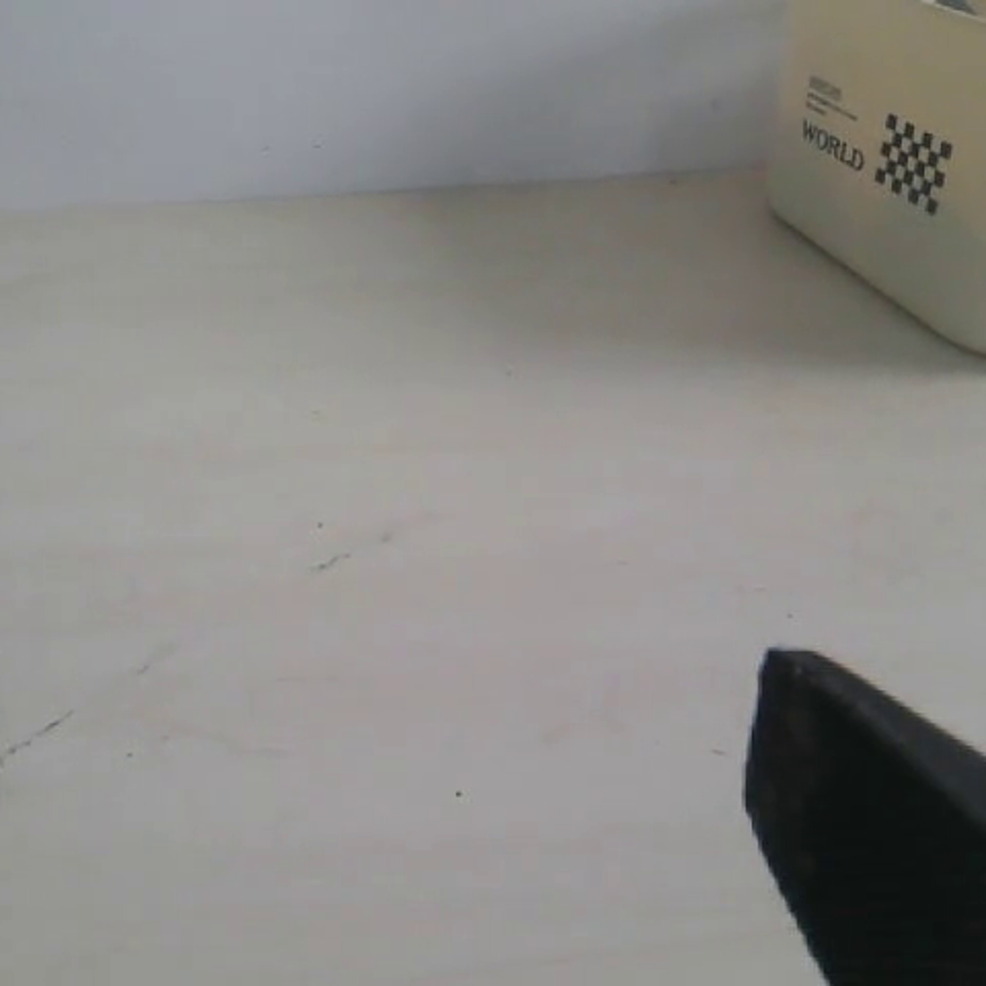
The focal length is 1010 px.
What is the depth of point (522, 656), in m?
0.342
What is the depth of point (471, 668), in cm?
33.9
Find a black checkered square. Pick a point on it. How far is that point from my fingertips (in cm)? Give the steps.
Where the fingertips would meet: pixel (383, 717), depth ~ 12.0 cm
Black checkered square: pixel (915, 155), depth ~ 46.5 cm
Ahead = object depth - fingertip depth = 46.5 - 12.0 = 34.5 cm
Right of the fingertips ~ 24.6 cm
Down from the fingertips ~ -16.5 cm
Straight-line distance = sqrt(ahead**2 + right**2 + down**2) = sqrt(34.5**2 + 24.6**2 + (-16.5)**2) = 45.5 cm
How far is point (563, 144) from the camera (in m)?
0.654
